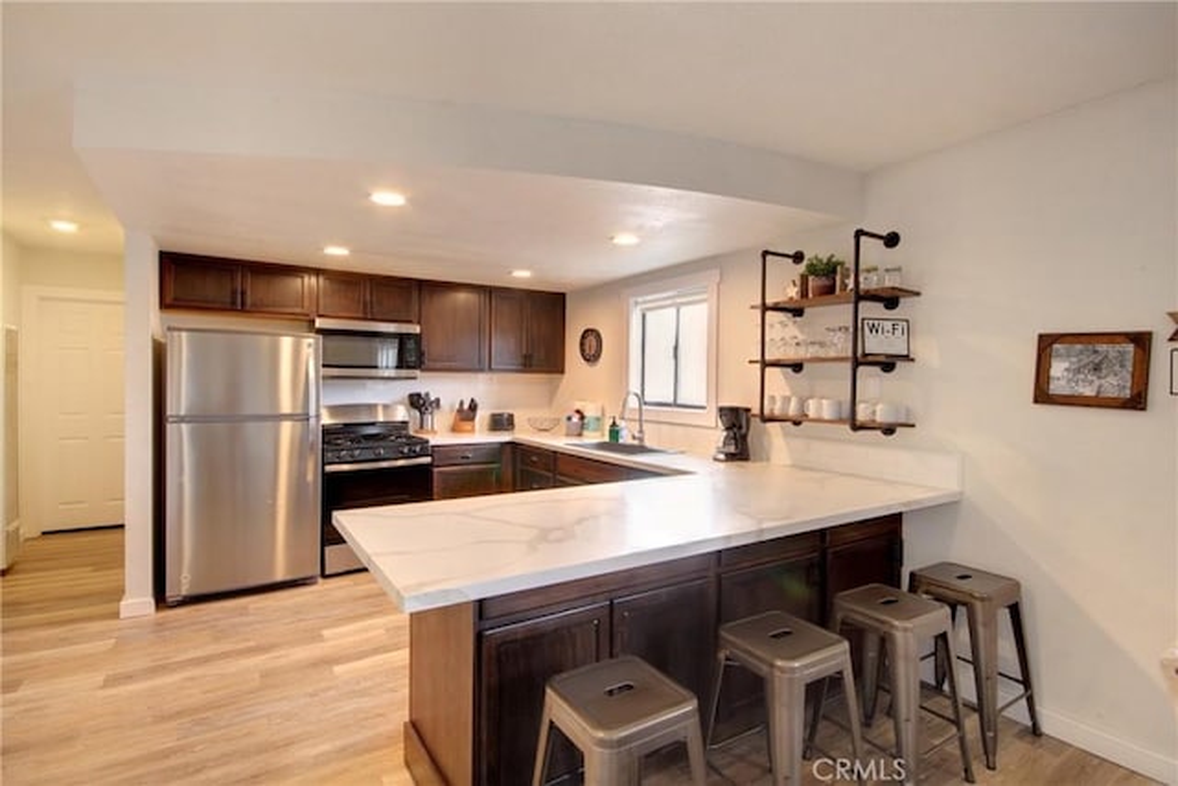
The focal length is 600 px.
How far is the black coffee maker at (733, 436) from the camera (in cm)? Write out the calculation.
Opposite edges: (734, 405), (732, 461)
True size ~ 32.2 cm
Apparent size = sqrt((734 - 732)**2 + (461 - 405)**2) = 56 px
Distance = focal length * true size / apparent size = 600 * 32.2 / 56 = 345.0 cm
